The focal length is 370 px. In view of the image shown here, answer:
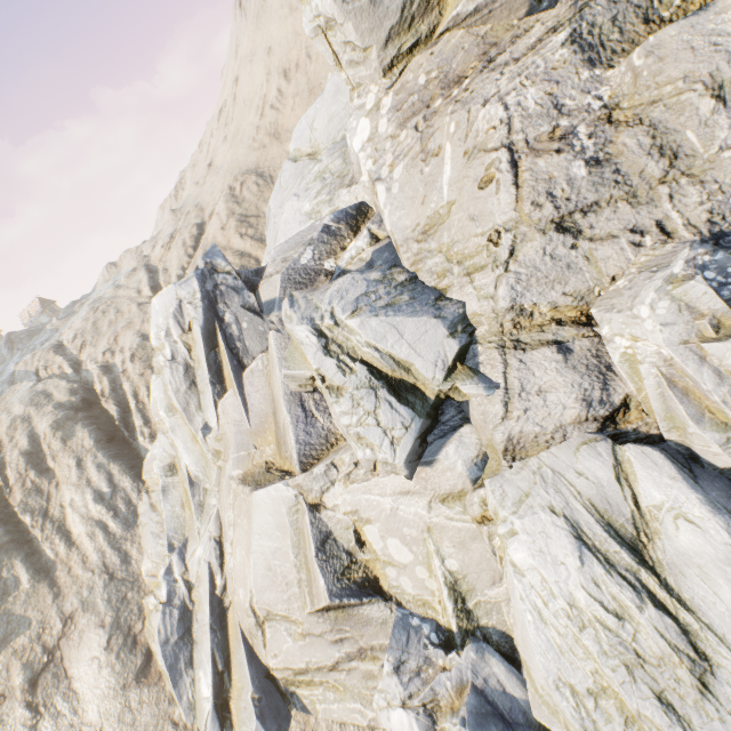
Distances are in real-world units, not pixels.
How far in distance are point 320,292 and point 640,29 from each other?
9680mm

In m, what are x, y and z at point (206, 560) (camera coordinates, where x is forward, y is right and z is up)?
(14.58, -6.36, -7.77)

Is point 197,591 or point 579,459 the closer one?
point 579,459

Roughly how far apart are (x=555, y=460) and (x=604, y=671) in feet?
12.6

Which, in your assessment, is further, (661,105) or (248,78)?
(248,78)

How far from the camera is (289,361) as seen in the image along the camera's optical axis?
11.5 metres

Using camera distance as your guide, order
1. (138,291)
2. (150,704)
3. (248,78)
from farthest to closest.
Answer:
(248,78) > (138,291) > (150,704)

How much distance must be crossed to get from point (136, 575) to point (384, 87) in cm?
2239

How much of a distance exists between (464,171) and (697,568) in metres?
9.77

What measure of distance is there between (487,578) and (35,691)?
19.4 meters

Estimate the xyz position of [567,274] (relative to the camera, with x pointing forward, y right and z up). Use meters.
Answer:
(8.29, 4.57, 2.06)

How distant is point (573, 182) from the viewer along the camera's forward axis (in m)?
8.26

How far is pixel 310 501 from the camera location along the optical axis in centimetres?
1160

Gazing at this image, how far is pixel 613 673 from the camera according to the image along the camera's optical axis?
6.73m

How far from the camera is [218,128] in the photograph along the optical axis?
45.8 meters

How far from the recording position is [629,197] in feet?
25.7

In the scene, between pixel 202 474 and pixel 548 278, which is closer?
pixel 548 278

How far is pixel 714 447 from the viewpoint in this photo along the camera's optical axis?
22.0 ft

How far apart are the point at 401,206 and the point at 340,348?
470 centimetres

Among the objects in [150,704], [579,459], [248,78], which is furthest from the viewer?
[248,78]

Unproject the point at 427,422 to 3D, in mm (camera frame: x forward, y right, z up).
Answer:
(9609, 1637, -1486)

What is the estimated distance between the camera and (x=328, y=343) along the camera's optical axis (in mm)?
10367

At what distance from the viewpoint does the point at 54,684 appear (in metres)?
15.1
